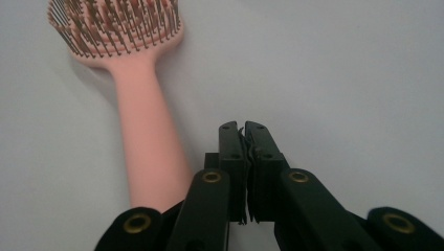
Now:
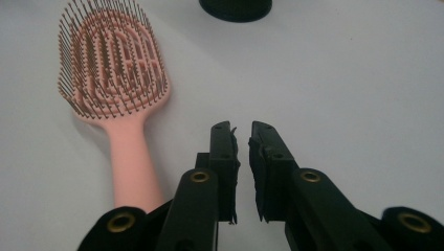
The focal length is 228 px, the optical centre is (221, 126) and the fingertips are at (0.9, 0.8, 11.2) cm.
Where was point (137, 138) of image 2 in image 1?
[148, 82]
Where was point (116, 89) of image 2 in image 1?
[120, 25]
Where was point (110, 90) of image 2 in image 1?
[113, 26]
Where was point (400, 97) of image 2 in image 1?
out of view
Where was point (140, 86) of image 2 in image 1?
[149, 22]
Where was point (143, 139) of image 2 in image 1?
[157, 83]
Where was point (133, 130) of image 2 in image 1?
[143, 70]
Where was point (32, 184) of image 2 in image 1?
[30, 136]
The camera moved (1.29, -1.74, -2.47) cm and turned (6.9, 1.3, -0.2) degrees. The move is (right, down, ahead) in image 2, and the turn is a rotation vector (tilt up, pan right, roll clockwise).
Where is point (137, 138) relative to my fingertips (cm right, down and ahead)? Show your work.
In image 1: (148, 82)
Lens distortion: small
With the camera's turn undone = (148, 82) rotated by (-6.9, -1.3, 0.2) degrees = (144, 109)
Shift in y = 109 - 138 = -29 px
Pixels from centre = 109 - 126 = -17 px
Depth = (focal length × move down - pixels from centre × move ahead) / shift = (228 × (-1.74) - (-17) × (-2.47)) / (-29) = (-396.72 - 41.99) / (-29) = -438.71 / (-29) = 15.1 cm
Right of the camera = (x - centre x) × depth / focal length = (137 - 221) × 15.1 / 228 = -5.6 cm
Down from the camera = (y - centre y) × depth / focal length = (138 - 126) × 15.1 / 228 = 0.8 cm
Offset = (right, down, depth) - fingertips = (-5.6, 0.8, 15.1) - (0.9, 0.8, 11.2) = (-6.5, 0.0, 3.9) cm
Between the fingers? no
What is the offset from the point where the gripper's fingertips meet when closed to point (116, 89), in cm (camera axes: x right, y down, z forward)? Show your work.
In image 1: (120, 25)
Lens distortion: small
With the camera's turn undone = (120, 25) rotated by (-6.9, -1.3, 0.2) degrees = (119, 55)
Shift in y = 55 - 89 = -34 px
Pixels from centre = 55 - 126 = -71 px
Depth = (focal length × move down - pixels from centre × move ahead) / shift = (228 × (-1.74) - (-71) × (-2.47)) / (-34) = (-396.72 - 175.37) / (-34) = -572.09 / (-34) = 16.8 cm
Right of the camera = (x - centre x) × depth / focal length = (116 - 221) × 16.8 / 228 = -7.7 cm
Down from the camera = (y - centre y) × depth / focal length = (89 - 126) × 16.8 / 228 = -2.7 cm
Offset = (right, down, depth) - fingertips = (-7.7, -2.7, 16.8) - (0.9, 0.8, 11.2) = (-8.6, -3.5, 5.6) cm
Between the fingers? no
